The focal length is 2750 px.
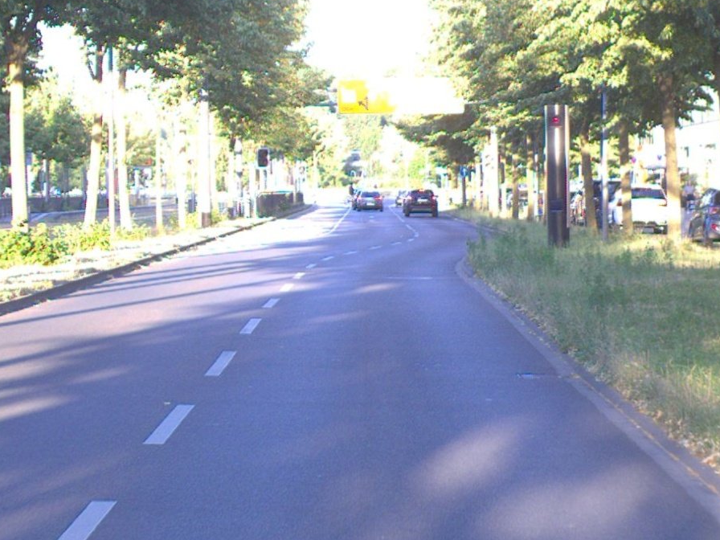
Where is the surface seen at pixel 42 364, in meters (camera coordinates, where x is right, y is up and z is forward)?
(-2.55, -0.75, 22.17)

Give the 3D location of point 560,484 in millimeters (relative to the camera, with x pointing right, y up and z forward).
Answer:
(1024, -1088, 14070)

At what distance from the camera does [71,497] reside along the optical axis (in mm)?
13360

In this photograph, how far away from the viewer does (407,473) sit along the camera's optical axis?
47.2 feet

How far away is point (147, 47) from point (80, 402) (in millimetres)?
47390

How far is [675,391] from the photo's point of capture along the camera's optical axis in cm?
1861

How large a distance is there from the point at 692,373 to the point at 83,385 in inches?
177

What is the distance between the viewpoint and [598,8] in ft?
175

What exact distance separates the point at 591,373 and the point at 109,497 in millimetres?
9650

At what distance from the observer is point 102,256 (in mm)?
46342

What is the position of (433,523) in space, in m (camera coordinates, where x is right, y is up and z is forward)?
(0.33, -1.13, 12.41)

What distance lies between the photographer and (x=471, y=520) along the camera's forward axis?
41.2 ft

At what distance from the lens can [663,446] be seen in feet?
53.2

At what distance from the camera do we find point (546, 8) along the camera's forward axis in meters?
53.8

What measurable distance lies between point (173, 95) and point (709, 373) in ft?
191

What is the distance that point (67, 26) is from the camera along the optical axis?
47018 mm

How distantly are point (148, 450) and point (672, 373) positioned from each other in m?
5.09
